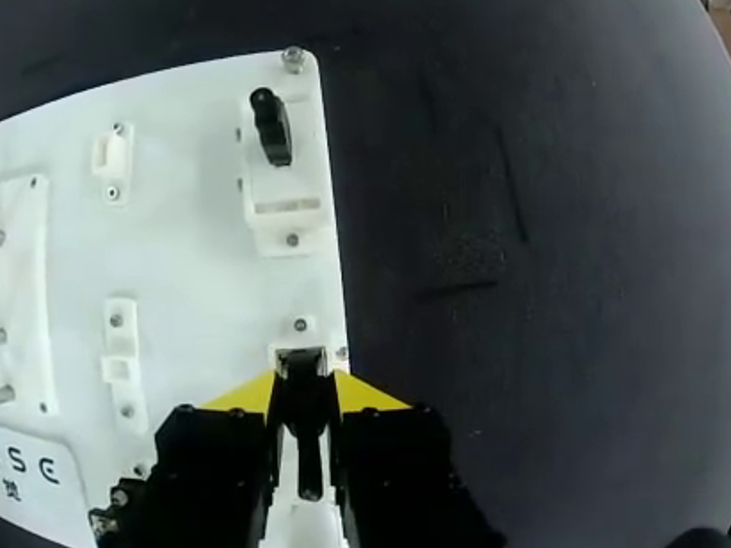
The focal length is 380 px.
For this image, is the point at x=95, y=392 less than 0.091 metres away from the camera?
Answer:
No.
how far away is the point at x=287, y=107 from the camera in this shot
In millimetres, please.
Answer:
125 millimetres.
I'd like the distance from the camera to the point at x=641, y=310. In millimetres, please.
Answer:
169 millimetres.
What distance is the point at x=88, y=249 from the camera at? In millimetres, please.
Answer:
133 millimetres.
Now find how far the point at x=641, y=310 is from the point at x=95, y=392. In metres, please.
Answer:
0.277 metres.
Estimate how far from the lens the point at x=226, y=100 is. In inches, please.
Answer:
5.6 inches.
